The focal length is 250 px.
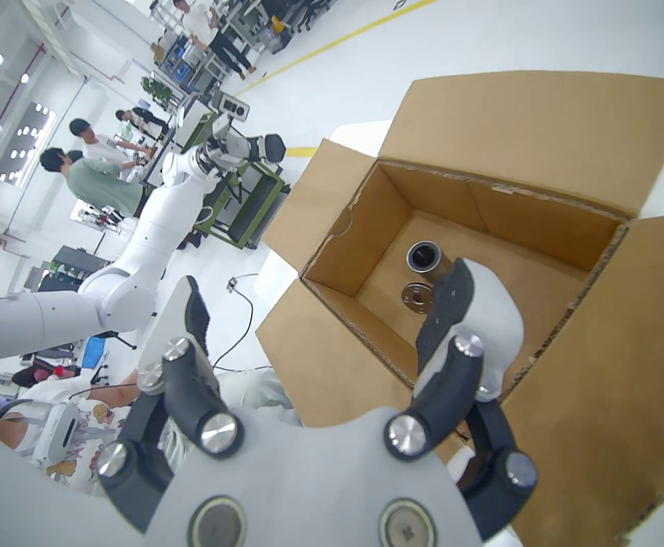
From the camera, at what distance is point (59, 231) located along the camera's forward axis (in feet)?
14.850

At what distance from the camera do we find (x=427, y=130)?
0.319 metres

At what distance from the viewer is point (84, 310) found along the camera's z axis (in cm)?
39.0

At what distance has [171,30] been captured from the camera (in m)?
4.296

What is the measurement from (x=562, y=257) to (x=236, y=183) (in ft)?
6.034

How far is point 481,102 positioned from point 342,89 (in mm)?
2317

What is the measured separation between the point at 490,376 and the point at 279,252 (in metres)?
0.403

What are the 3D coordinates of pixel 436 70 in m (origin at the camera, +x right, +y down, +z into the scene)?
(0.754, -1.222, 1.480)

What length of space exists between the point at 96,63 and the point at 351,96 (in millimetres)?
5912

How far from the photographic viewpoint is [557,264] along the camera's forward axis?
303 mm

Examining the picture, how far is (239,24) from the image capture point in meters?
3.744

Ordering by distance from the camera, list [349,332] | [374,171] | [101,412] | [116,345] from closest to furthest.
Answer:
[349,332] → [374,171] → [101,412] → [116,345]

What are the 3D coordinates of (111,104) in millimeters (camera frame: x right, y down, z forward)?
(-4366, -3322, 4905)

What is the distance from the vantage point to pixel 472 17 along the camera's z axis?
4.692 feet

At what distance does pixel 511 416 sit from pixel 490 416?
16.2 cm

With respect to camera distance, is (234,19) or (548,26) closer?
(548,26)

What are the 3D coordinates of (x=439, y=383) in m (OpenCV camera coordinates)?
(0.032, 0.032, 0.063)

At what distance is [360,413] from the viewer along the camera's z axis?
10.31 inches

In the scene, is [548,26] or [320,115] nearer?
[548,26]

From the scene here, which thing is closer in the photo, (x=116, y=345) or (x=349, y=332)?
(x=349, y=332)

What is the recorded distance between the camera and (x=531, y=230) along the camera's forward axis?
27.9cm

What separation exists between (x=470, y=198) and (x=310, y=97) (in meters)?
2.697

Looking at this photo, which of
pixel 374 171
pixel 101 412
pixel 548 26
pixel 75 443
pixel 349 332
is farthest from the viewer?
pixel 548 26
